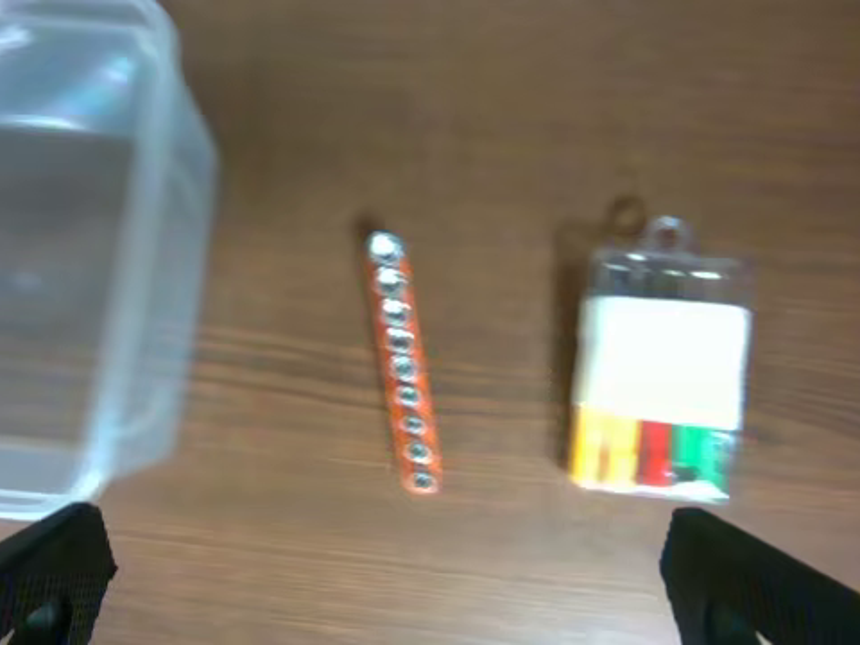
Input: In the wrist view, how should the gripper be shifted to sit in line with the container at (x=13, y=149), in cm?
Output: Left by 19.5 cm, up by 2.7 cm.
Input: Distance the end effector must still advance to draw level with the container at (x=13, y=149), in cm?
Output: 24.1 cm.
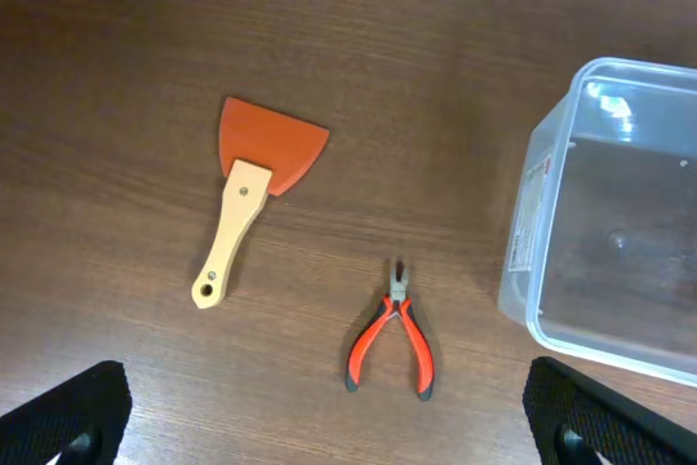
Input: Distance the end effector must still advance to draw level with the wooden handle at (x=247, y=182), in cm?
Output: 26.9 cm.
